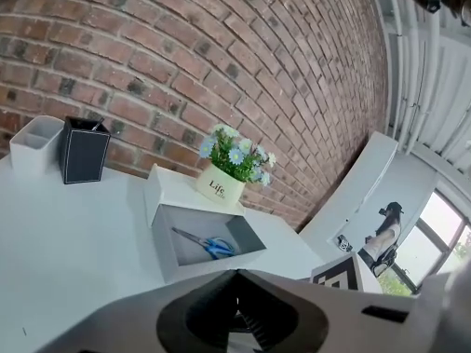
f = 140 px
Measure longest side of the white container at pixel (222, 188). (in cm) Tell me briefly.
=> Around 11.3 cm, longest side.
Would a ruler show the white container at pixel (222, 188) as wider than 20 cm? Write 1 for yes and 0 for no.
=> 0
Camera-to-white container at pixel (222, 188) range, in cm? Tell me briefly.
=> Maybe 33.7 cm.
